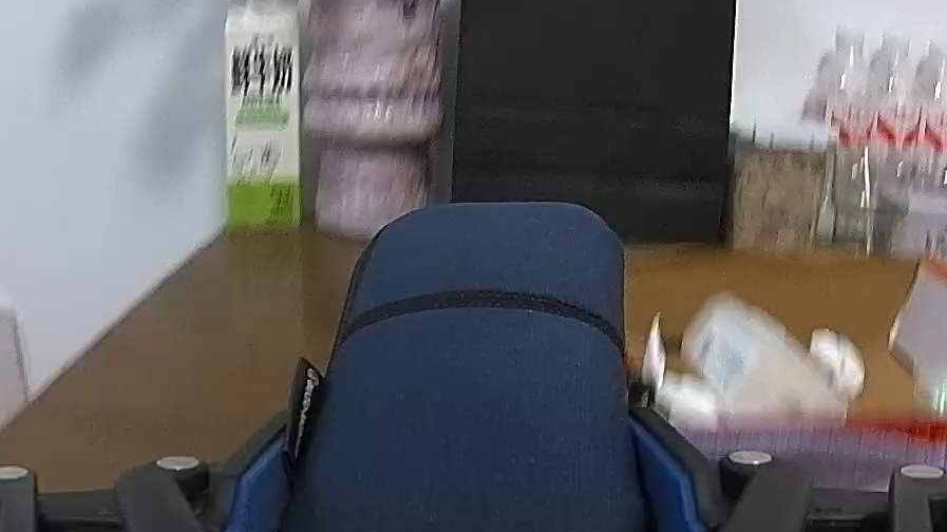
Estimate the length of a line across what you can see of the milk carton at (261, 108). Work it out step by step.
Physical size: about 7.1 cm
Edge pixels: (226, 108), (299, 108)
Size in the image = 299 - 226 = 73 px
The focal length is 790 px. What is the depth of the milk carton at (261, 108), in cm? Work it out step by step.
Depth = focal length * physical size / size in the image = 790 * 7.1 / 73 = 76.8 cm
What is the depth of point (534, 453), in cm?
12.6
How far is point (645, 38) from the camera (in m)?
0.69
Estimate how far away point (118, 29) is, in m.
0.81
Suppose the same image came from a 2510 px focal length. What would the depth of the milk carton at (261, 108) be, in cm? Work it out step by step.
Depth = focal length * physical size / size in the image = 2510 * 7.1 / 73 = 244.1 cm
